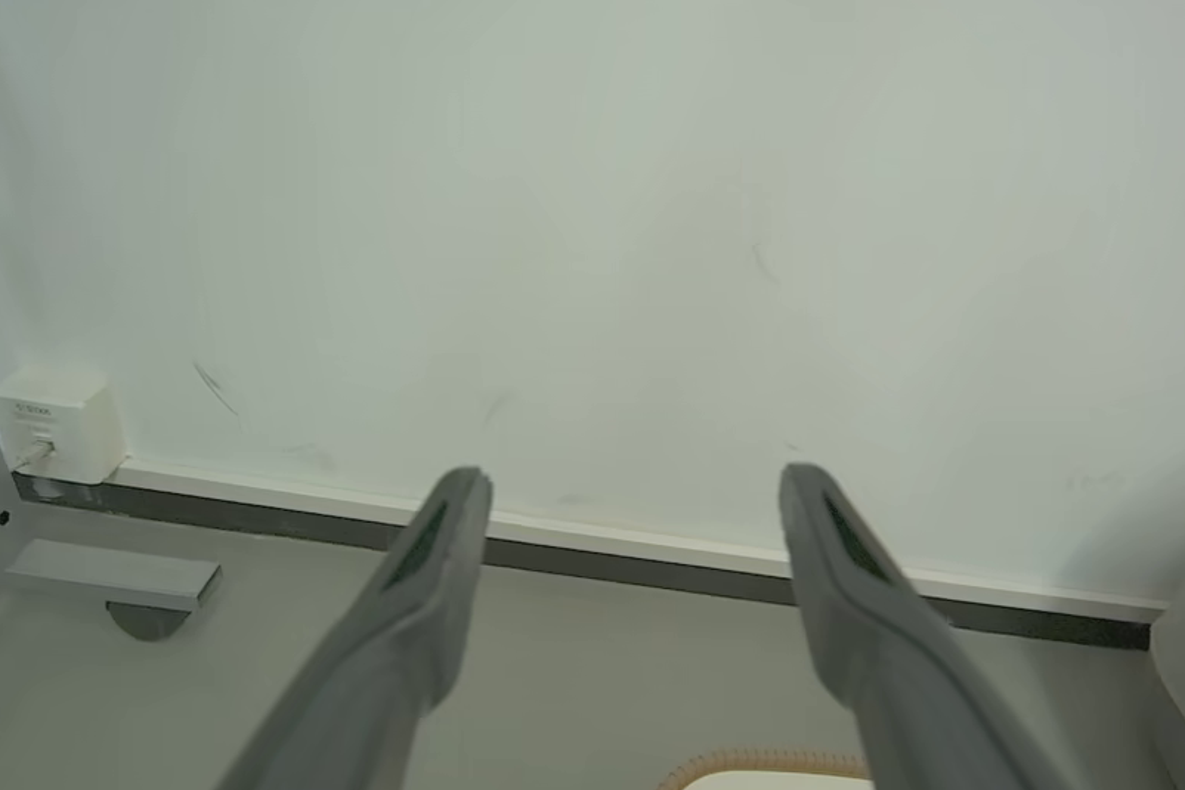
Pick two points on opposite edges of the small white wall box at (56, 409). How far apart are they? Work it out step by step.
True span ≈ 10.7 cm
Opposite edges: (56, 368), (56, 479)
Span in pixels = 479 - 368 = 111 px
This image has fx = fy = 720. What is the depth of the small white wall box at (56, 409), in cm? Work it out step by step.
Depth = focal length × true span / span in pixels = 720 × 10.7 / 111 = 69.4 cm
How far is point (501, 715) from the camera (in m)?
0.633
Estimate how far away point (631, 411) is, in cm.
67.2
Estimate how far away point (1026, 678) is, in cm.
74.9
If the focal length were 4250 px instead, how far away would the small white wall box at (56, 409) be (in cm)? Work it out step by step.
Depth = focal length × true span / span in pixels = 4250 × 10.7 / 111 = 409.7 cm
